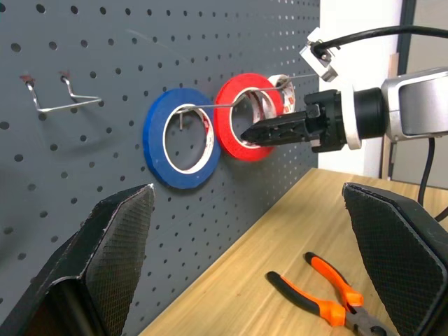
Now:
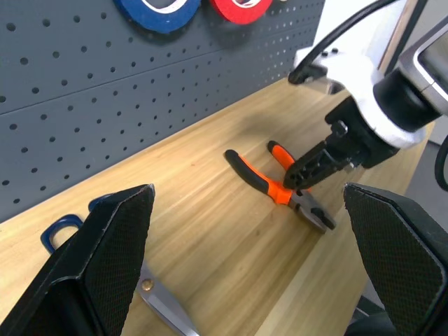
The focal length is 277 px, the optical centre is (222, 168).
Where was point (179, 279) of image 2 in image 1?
out of view
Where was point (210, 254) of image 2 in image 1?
out of view
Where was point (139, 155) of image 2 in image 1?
[187, 294]
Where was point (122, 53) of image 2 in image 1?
[163, 212]
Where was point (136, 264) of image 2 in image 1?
on the gripper
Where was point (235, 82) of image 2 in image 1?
[259, 199]
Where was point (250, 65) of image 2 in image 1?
[269, 180]
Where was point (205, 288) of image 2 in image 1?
out of view
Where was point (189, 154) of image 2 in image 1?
[233, 283]
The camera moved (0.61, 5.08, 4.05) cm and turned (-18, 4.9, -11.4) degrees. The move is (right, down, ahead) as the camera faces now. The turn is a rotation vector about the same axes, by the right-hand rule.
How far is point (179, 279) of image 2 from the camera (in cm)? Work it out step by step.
Match in image 1: out of view, so can't triangulate
Depth ≈ 24.2 cm
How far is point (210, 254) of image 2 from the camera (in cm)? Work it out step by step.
Match in image 1: out of view, so can't triangulate
Depth ≈ 26.2 cm
